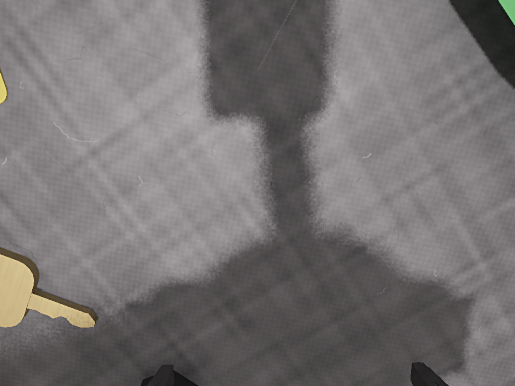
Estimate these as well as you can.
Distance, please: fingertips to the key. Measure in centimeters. 8.5 cm
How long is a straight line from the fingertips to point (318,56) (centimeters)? 9.1 cm
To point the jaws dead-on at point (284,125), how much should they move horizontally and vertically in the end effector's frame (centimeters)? left: 0.3 cm; up: 7.1 cm
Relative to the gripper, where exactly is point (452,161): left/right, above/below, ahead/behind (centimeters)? right: 4.7 cm; up: 6.0 cm; forward: 1.7 cm
